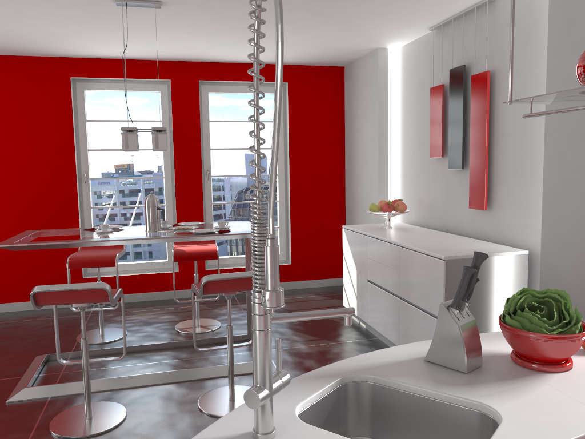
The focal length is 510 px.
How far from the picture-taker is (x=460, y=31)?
4014mm

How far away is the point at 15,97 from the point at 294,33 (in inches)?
115

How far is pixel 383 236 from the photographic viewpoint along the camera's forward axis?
13.2 ft

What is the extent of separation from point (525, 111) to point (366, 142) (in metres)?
2.19

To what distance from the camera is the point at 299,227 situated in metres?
5.97

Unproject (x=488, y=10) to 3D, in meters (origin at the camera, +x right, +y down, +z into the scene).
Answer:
(1.42, -1.51, 3.66)

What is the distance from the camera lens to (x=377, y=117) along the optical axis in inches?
200

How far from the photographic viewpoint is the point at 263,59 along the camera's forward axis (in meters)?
5.47

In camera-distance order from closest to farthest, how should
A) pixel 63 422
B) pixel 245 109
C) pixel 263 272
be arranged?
pixel 263 272, pixel 63 422, pixel 245 109

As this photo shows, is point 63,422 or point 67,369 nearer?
point 63,422

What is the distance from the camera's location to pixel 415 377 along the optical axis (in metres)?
1.35

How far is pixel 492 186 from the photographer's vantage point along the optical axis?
371 centimetres

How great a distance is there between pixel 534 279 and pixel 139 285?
3985mm

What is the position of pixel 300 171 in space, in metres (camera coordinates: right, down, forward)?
(0.09, -0.56, 5.91)

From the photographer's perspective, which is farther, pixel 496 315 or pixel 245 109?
pixel 245 109

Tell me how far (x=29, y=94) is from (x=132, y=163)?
3.94 ft

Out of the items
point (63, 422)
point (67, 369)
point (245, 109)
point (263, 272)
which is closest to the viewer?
point (263, 272)

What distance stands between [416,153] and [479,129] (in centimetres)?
106

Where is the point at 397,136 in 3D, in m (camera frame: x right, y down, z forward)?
(1.07, -0.84, 5.14)

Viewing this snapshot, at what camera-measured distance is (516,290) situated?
10.7 feet

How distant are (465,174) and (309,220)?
2.32 m

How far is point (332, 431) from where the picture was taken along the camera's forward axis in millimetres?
1328

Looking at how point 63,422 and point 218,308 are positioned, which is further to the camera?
point 218,308
